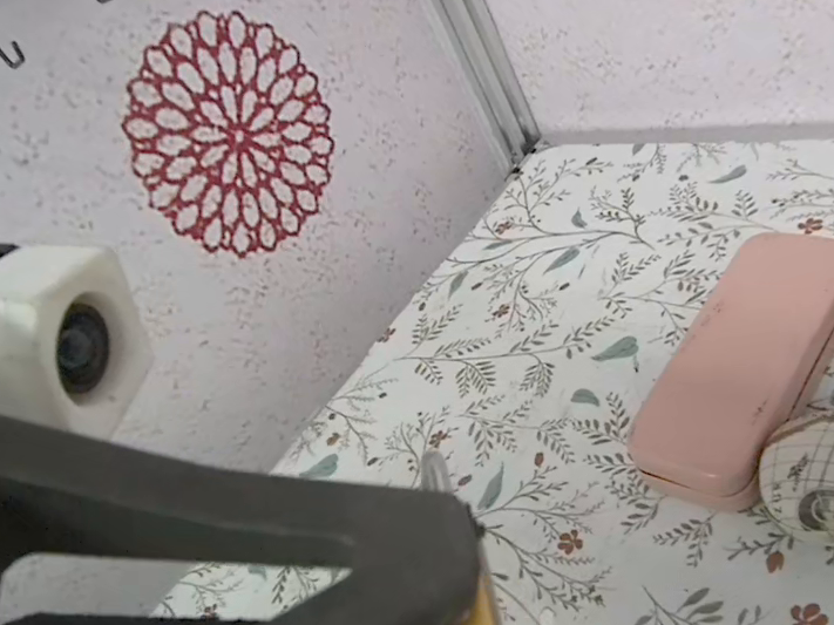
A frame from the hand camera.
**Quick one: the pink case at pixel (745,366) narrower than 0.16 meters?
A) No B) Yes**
B

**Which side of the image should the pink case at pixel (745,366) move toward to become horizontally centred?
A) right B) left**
B

